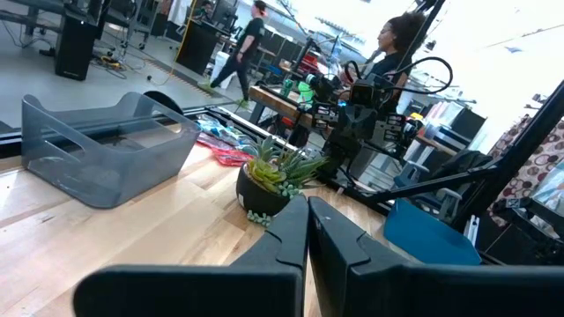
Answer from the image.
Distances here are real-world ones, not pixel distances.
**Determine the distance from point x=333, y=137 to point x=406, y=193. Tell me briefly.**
roughly 0.235 m

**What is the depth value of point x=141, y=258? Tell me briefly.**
0.292 m.

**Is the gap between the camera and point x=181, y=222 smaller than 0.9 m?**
yes

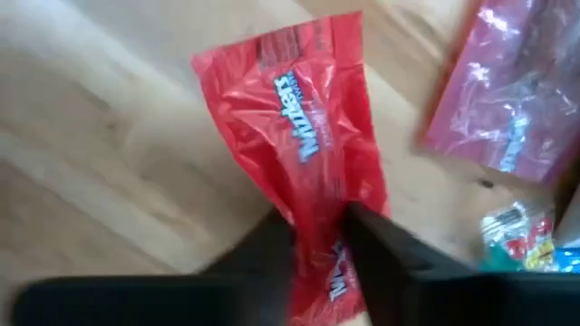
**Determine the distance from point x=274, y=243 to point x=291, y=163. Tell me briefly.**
roughly 0.021 m

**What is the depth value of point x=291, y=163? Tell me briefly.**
0.078 m.

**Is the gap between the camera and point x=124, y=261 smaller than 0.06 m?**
no

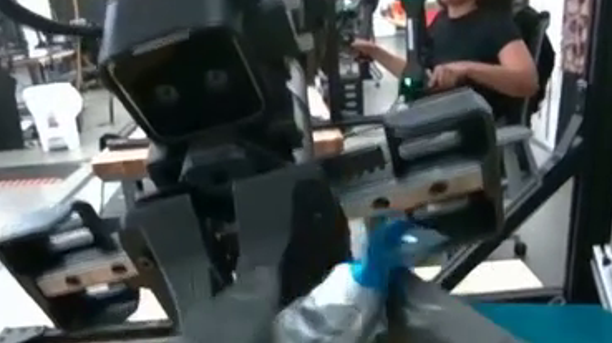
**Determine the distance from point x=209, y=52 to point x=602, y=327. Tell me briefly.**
roughly 0.550 m

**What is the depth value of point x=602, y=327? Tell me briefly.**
0.557 m.

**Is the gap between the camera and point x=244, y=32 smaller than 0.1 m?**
no

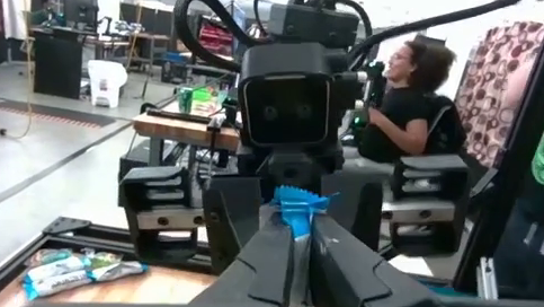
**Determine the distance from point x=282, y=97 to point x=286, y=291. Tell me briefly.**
roughly 0.134 m

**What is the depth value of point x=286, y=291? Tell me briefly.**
0.067 m.

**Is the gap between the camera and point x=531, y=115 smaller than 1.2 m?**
yes

